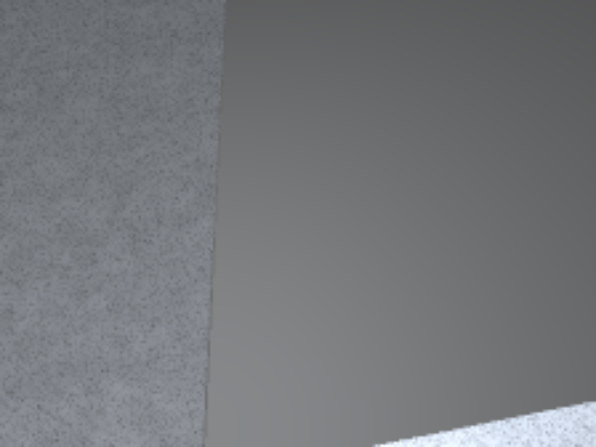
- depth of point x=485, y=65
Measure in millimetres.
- 660 mm
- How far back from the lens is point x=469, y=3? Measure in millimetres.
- 716 mm
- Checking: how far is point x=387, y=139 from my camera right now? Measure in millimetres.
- 628 mm
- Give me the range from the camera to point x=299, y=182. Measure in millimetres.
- 618 mm
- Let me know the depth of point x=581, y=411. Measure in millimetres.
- 448 mm
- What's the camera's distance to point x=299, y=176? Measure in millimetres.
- 621 mm
